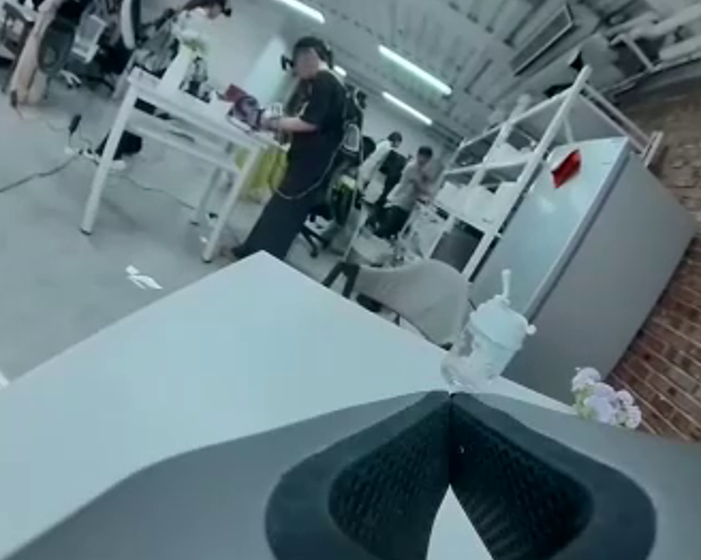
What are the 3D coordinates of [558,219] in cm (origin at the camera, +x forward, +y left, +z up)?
(99.5, -75.0, 21.2)

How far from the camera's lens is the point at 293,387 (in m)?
0.362

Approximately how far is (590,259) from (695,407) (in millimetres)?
657

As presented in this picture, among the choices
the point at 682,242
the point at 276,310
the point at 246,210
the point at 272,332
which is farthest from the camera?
the point at 246,210

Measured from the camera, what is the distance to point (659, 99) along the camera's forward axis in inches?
50.68

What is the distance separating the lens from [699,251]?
2.710 ft

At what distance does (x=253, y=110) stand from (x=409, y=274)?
52.57 inches

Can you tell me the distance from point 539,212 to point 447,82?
3.785 metres

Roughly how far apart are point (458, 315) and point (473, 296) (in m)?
0.345

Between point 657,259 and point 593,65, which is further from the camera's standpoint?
point 593,65

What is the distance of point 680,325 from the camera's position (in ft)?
2.733

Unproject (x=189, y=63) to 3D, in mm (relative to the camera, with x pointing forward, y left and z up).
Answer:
(1532, 945, 1117)

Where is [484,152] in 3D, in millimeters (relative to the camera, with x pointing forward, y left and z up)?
(3359, -1520, 1498)

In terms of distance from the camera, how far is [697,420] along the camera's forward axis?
64.4 cm

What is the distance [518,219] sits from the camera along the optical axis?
4.326 ft

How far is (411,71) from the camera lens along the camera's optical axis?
13.282 feet

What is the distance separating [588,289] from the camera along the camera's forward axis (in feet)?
3.085

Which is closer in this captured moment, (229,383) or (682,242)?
(229,383)

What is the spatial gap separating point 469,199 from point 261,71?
4352mm

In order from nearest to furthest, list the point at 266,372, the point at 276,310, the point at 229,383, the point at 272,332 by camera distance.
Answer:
the point at 229,383, the point at 266,372, the point at 272,332, the point at 276,310

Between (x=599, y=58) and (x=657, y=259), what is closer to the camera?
(x=657, y=259)

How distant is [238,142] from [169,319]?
1690mm

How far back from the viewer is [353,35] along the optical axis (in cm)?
410.3
